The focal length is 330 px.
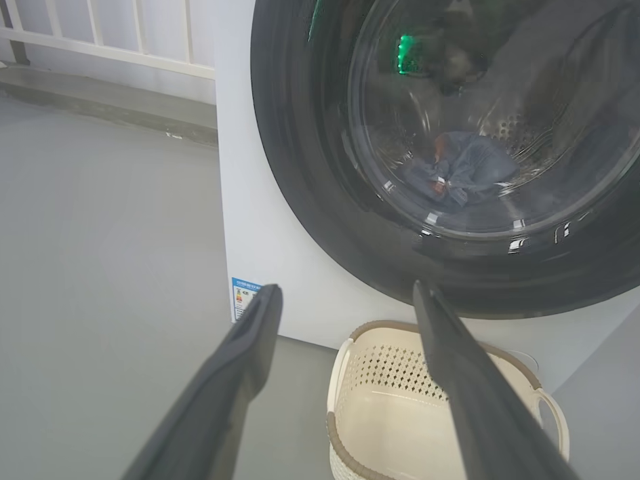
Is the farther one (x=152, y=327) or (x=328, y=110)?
(x=152, y=327)

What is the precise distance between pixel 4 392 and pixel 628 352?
123.9cm

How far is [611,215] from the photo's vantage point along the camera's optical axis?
12.88 inches

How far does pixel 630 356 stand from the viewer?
2.247 ft

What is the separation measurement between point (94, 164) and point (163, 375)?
873 mm

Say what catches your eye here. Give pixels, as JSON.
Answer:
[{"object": "steel drum", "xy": [520, 128]}]

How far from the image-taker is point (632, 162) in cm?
30.3

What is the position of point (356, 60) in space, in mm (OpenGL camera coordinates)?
(41, 195, -362)

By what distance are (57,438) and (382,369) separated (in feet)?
1.577

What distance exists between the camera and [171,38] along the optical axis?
4.164ft

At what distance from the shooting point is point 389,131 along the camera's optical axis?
0.402 m

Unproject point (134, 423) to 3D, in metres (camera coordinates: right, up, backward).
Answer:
(-0.269, -0.268, -0.494)

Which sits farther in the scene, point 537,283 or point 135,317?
point 135,317

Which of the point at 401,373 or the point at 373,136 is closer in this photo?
the point at 373,136

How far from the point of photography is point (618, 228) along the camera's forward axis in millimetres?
325

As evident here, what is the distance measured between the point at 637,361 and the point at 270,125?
0.957 metres

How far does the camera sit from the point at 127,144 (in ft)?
4.282

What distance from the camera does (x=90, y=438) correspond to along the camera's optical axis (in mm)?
471
